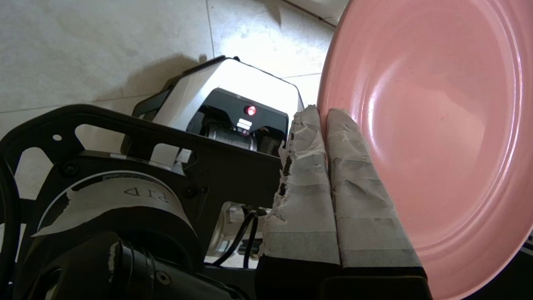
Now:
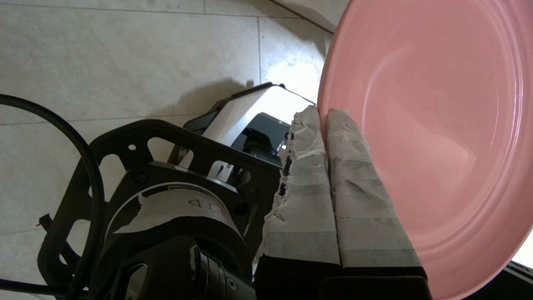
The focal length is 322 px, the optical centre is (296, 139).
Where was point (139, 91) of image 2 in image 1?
[80, 74]
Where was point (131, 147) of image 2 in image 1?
[56, 137]
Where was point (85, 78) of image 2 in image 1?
[14, 63]
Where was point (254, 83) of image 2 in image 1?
[207, 57]
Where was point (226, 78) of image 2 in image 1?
[176, 54]
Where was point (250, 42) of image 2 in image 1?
[199, 14]
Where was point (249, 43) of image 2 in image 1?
[198, 14]
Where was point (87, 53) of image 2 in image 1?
[11, 34]
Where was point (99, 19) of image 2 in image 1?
out of view
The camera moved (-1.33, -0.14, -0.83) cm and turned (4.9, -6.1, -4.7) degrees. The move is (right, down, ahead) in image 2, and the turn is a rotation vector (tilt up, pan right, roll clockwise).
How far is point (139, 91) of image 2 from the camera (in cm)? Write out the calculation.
In image 1: (80, 74)
Lens distortion: small
Corrected for the turn = (80, 74) rotated by (-4.9, 6.1, 4.7) degrees = (134, 91)
Parallax in x = 134 − 139 = -5 px, too small to triangulate
Depth by eye ≈ 101.8 cm
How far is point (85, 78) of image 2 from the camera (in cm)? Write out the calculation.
In image 1: (14, 63)
Lens distortion: small
Corrected for the turn = (14, 63) rotated by (-4.9, 6.1, 4.7) degrees = (79, 77)
Parallax in x = 79 − 85 = -6 px, too small to triangulate
Depth by eye ≈ 96.2 cm
